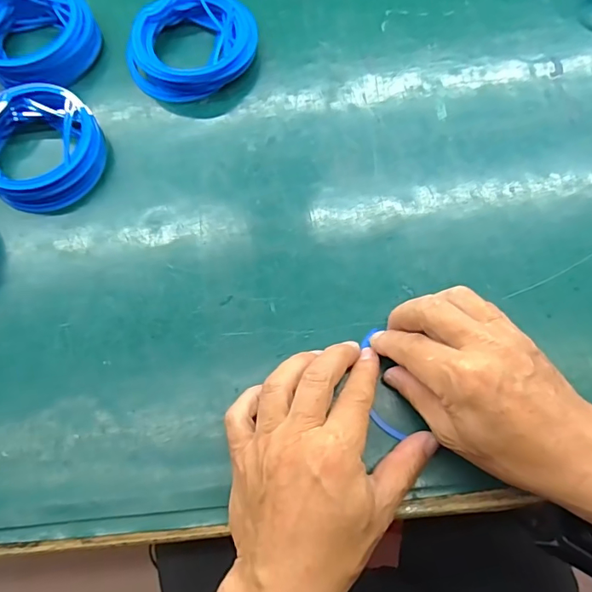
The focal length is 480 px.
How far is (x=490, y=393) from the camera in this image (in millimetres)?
251

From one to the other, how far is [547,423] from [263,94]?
0.331m

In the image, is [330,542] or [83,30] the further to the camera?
[83,30]

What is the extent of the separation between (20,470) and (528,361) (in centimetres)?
32.6

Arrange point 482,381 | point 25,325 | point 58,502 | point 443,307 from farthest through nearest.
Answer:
1. point 25,325
2. point 58,502
3. point 443,307
4. point 482,381

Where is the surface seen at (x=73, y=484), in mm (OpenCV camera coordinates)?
(-146, 124, 316)

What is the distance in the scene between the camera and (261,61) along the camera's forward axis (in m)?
0.432

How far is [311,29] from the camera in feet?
1.437

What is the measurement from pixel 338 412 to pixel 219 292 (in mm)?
130

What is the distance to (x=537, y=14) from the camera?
0.430 metres

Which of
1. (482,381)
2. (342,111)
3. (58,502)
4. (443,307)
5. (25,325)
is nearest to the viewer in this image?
(482,381)

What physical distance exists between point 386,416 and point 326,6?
36.9 centimetres

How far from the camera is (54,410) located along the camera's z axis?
0.335m

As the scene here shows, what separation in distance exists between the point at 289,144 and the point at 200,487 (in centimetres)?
26.9

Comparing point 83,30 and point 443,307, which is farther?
point 83,30

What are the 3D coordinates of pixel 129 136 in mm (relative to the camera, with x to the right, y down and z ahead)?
(-139, -134, 407)

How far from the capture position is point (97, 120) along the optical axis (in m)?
0.410

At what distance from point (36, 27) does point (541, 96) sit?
0.452 meters

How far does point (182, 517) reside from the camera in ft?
1.010

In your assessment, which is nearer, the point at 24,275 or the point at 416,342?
the point at 416,342

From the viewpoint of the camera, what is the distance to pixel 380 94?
409 mm

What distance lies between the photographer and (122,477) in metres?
0.318

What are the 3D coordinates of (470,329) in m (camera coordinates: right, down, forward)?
(0.100, 0.019, 0.272)
